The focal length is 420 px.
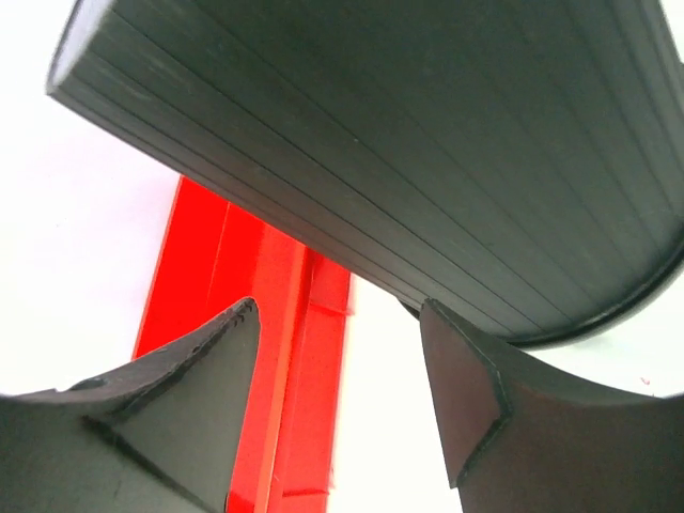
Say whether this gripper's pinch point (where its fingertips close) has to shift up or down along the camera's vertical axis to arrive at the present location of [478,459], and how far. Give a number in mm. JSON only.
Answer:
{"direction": "down", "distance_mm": 26}

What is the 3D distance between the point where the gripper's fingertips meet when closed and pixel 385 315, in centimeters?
20.8

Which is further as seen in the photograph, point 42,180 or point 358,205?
point 42,180

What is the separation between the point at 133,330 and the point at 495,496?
593 mm

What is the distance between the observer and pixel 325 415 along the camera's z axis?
0.334 m

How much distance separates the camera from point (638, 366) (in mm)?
226

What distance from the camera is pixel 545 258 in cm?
19.3

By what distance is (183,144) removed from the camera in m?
0.138

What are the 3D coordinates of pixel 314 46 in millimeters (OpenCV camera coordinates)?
(-8, -59, 114)

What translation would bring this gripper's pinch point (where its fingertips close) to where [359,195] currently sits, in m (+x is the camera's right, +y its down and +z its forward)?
(0.008, -0.042, 0.010)

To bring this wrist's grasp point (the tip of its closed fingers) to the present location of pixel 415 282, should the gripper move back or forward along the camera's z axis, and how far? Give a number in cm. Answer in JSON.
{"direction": "forward", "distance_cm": 5.8}

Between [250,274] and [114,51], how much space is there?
0.422m

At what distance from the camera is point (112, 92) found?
0.122 meters

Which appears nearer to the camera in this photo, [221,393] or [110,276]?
[221,393]

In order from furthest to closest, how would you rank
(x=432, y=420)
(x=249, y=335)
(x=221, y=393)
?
1. (x=432, y=420)
2. (x=249, y=335)
3. (x=221, y=393)

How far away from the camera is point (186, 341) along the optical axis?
10.2 cm

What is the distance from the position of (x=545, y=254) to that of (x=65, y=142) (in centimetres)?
54.3

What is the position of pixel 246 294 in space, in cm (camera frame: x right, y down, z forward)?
(-12.1, 4.3, 51.7)

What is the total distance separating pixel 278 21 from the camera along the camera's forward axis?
0.355 ft

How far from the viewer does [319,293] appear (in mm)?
345

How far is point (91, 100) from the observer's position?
124 mm

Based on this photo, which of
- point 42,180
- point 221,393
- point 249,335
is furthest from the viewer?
point 42,180

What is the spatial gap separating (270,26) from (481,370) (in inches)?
3.95

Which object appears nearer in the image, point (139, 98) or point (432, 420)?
point (139, 98)

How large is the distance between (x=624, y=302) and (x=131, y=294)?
0.563 metres

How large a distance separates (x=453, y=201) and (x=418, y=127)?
1.51 inches

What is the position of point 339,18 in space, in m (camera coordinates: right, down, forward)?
(-0.001, -0.063, 0.109)
